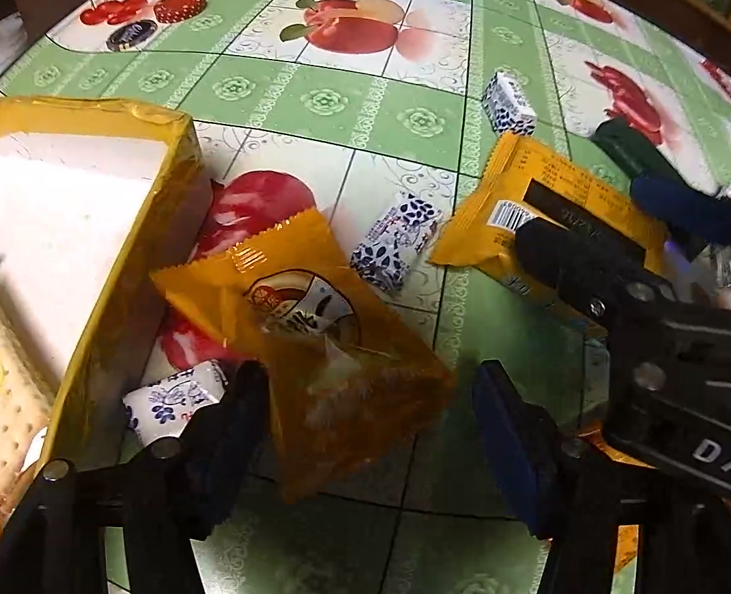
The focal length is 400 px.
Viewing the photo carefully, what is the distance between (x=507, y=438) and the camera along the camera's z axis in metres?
0.080

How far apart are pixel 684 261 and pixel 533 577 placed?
17.0 centimetres

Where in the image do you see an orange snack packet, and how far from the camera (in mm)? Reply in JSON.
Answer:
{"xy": [325, 345], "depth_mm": 111}

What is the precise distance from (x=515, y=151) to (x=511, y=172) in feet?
0.045

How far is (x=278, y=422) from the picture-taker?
10.2 centimetres

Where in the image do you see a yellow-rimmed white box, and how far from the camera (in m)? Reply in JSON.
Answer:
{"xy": [82, 109], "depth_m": 0.109}

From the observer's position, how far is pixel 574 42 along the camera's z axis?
9.74 inches

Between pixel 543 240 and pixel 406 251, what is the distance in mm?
46

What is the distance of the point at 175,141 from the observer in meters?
0.107

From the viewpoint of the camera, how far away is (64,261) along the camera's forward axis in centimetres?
13.0

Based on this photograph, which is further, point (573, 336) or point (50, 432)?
point (573, 336)

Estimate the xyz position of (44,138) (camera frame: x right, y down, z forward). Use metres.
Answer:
(-0.140, -0.065, 0.123)

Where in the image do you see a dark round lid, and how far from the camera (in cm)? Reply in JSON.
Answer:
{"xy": [132, 35], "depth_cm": 19.7}

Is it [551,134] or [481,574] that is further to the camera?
[551,134]

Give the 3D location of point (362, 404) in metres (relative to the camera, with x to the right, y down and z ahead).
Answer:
(-0.001, 0.029, 0.108)

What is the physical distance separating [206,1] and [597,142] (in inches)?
11.18

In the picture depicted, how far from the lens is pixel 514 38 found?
0.232m

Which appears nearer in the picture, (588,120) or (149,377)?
(149,377)

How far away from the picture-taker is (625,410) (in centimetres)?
6.6

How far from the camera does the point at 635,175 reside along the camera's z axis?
17.8 cm
